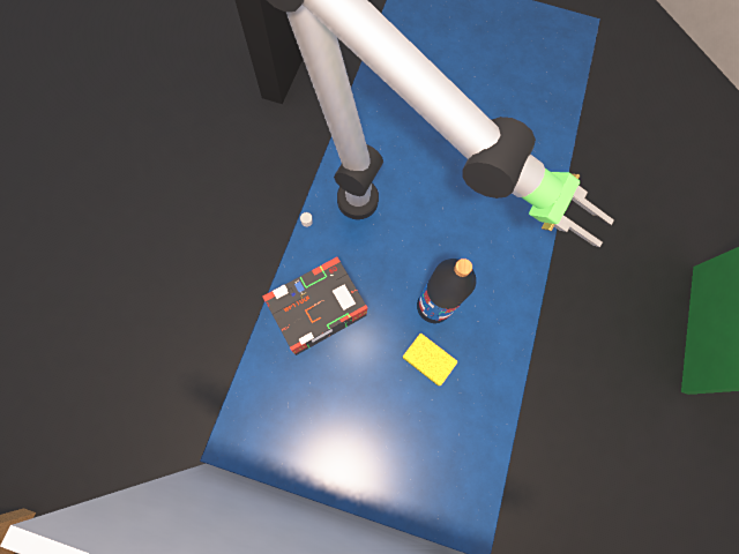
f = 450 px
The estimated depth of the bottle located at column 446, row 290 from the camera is 880 mm.
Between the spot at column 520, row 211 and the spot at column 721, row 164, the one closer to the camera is the spot at column 520, row 211.
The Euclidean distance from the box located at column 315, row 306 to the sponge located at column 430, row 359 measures 297 mm.
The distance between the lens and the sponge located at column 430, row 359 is 1058 mm.
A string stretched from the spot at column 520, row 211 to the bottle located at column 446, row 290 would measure 469 mm.
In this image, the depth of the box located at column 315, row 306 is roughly 1024 mm.
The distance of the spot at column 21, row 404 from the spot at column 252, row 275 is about 1045 mm.
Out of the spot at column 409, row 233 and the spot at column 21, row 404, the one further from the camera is the spot at column 21, row 404.
